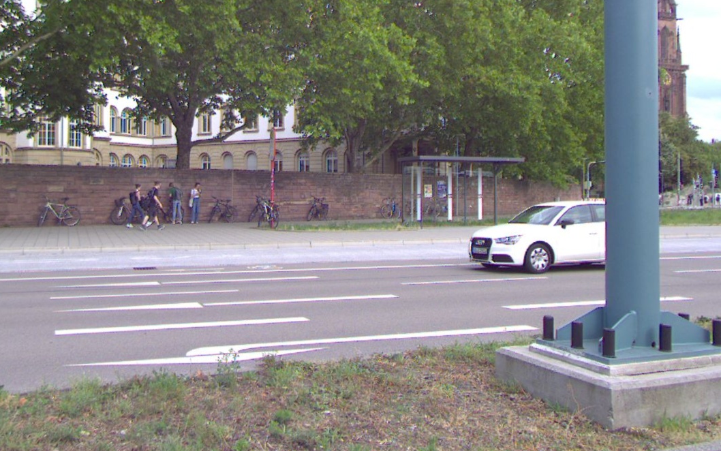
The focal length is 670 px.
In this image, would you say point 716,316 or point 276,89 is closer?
point 716,316

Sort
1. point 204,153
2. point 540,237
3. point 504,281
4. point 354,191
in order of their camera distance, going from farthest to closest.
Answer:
point 204,153
point 354,191
point 540,237
point 504,281

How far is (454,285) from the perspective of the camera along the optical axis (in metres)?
11.1

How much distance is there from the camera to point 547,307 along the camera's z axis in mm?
8894

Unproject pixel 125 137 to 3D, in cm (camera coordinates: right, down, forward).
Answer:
(-2393, -850, 6537)

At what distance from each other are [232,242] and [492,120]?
27172 millimetres

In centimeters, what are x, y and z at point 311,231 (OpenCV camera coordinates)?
(-160, 17, 2122)

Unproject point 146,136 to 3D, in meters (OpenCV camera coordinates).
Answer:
(-22.64, -8.96, 68.17)

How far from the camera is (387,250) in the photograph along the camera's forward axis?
18.3 m

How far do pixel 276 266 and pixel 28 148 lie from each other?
142ft

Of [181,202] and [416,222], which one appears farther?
[181,202]

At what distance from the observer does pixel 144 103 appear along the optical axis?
107 ft

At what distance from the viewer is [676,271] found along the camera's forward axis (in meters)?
13.5

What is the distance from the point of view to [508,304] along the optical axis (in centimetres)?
913

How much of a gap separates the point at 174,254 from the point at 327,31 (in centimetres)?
1216

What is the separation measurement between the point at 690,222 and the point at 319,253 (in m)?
17.2

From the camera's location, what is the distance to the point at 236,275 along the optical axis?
1216 centimetres

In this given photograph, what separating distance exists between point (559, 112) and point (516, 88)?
558 inches

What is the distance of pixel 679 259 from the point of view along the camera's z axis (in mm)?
15970

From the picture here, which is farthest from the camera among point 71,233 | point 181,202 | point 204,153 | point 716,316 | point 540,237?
point 204,153

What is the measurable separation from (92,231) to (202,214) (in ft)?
27.1

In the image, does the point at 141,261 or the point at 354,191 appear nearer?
the point at 141,261

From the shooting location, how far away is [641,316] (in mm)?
8126
